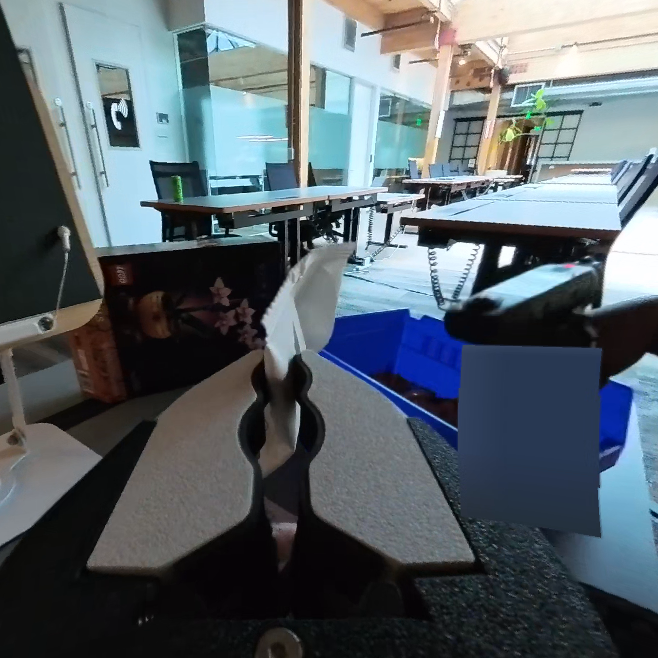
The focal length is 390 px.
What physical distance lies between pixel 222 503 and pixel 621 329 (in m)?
0.359

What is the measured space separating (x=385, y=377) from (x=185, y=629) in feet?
1.777

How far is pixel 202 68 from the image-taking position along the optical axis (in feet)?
17.063

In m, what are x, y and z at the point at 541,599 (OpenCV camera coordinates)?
(0.031, 0.041, 0.058)

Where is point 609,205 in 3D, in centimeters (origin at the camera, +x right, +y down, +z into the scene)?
(132.7, -55.6, 222.1)

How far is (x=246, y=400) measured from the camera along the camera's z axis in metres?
0.097

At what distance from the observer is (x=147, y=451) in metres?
0.079

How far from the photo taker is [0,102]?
0.315 metres

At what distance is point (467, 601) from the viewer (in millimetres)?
56

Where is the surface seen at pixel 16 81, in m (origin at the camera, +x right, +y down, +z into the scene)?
(-0.265, -0.203, 0.328)

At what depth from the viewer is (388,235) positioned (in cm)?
533.5

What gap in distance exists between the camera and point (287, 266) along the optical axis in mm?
3511

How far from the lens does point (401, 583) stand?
0.192 ft

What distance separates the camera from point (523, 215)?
1.893 meters
